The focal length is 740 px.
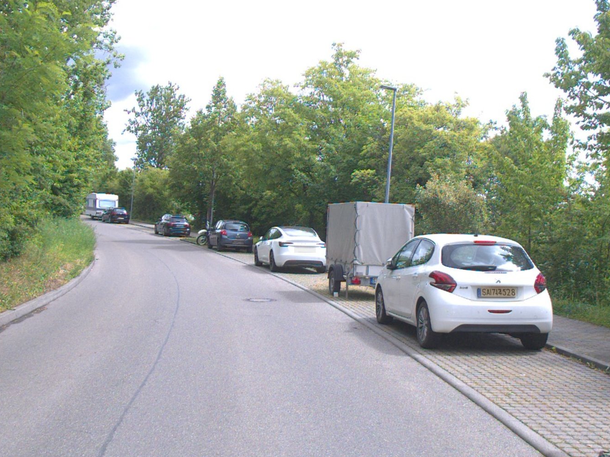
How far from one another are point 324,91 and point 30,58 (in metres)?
26.1

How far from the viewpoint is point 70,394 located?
23.0 feet

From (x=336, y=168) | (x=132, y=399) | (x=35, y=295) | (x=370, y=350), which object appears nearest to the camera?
(x=132, y=399)

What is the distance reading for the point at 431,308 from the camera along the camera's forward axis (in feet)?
31.4

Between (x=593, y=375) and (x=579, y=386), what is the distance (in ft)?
2.52

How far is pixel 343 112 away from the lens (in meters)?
36.0

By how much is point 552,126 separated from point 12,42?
12.6 meters

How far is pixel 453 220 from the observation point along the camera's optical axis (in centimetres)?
2234

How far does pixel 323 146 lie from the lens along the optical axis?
3531 cm

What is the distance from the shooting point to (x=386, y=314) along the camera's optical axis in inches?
480

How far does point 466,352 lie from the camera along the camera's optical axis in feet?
30.9

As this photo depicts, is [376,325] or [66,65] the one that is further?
[66,65]

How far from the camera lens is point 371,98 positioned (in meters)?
35.7

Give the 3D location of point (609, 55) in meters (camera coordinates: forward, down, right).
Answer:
(11.13, -2.48, 4.59)

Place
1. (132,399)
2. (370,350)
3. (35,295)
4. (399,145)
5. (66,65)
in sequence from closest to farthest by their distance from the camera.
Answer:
(132,399) < (370,350) < (66,65) < (35,295) < (399,145)

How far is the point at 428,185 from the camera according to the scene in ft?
76.9

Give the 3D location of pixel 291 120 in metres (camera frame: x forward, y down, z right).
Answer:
(36.03, -5.02, -0.65)

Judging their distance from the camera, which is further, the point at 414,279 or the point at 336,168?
the point at 336,168

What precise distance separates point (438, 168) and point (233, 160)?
2027cm

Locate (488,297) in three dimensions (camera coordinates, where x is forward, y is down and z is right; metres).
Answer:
(9.34, 0.83, 2.33)

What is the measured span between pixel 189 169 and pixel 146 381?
119 ft

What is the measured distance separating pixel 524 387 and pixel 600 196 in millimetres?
10222

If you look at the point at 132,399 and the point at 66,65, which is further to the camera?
the point at 66,65
